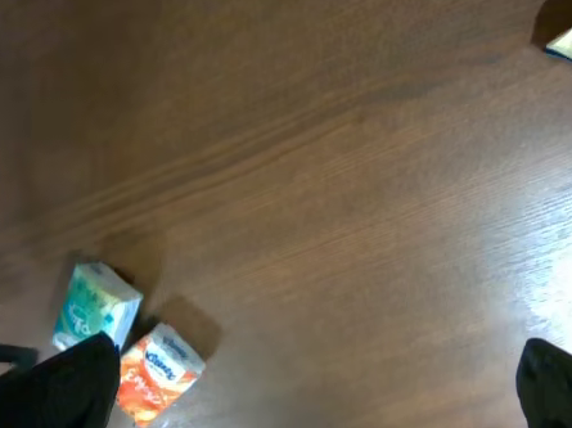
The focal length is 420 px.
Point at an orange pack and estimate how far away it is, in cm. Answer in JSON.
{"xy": [161, 365], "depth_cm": 33.4}
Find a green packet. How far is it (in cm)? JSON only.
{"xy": [98, 310], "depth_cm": 30.1}
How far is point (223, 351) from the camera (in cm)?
34.8
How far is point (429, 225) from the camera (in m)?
0.306
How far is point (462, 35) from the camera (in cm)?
27.0
